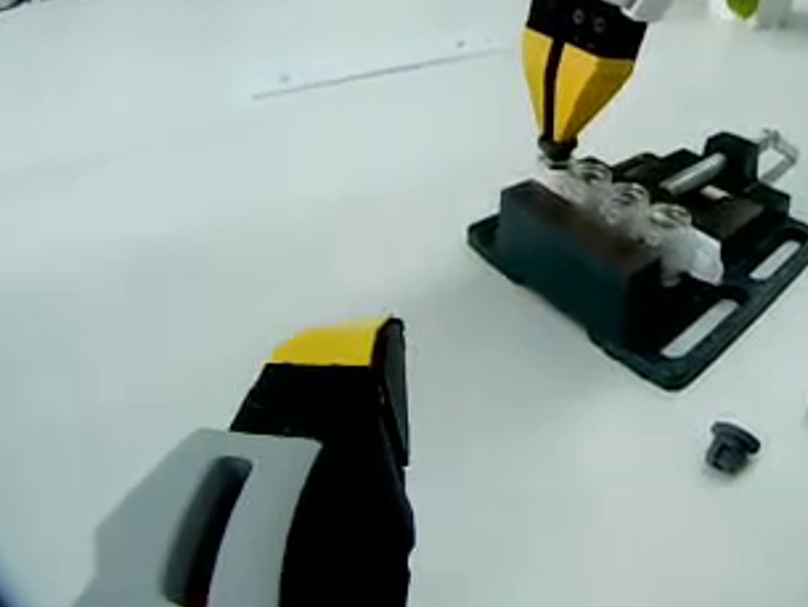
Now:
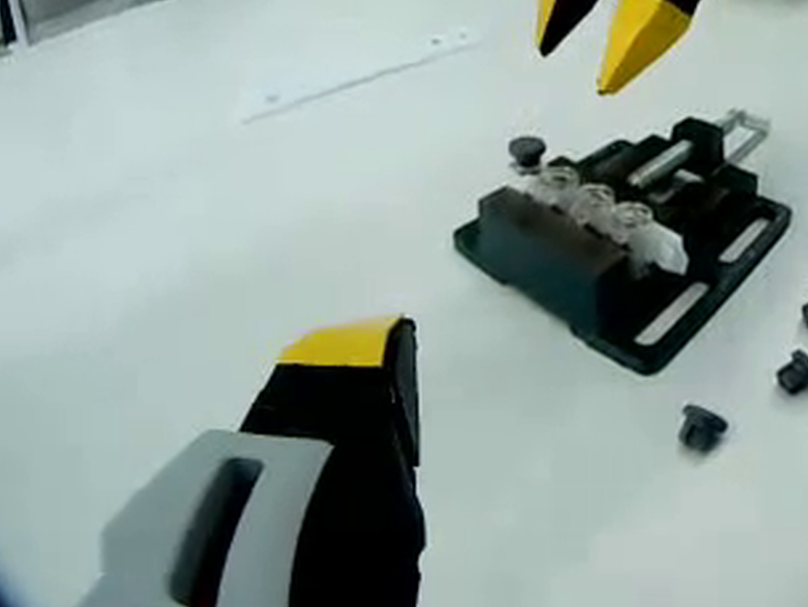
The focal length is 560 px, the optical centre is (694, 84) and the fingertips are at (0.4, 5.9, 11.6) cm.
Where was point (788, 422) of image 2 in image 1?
out of view
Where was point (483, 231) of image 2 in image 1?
[502, 227]
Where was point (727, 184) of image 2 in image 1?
[760, 201]
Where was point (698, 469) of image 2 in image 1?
[725, 488]
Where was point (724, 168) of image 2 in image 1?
[757, 186]
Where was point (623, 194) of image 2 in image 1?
[658, 196]
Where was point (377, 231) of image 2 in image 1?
[387, 219]
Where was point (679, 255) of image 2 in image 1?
[714, 264]
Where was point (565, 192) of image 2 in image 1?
[596, 189]
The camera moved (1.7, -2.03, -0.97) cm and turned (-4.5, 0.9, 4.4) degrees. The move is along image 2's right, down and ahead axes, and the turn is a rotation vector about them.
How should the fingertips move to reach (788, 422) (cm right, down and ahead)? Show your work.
Same point in image 1: out of view, so can't triangulate
Estimated depth ≈ 19.9 cm
Right of the camera ≈ 3.9 cm
Down from the camera ≈ 14.0 cm
From the fingertips = (right, down, depth) − fingertips = (3.9, 14.0, 19.9) − (0.4, 5.9, 11.6) = (3.5, 8.1, 8.3) cm
Between the fingers? no
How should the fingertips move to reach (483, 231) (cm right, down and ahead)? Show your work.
Same point in image 1: (502, 227)
Lens distortion: too large to triangulate
Estimated depth ≈ 25.4 cm
Right of the camera ≈ -10.3 cm
Down from the camera ≈ 7.2 cm
From the fingertips = (right, down, depth) − fingertips = (-10.3, 7.2, 25.4) − (0.4, 5.9, 11.6) = (-10.7, 1.3, 13.8) cm
Between the fingers? no
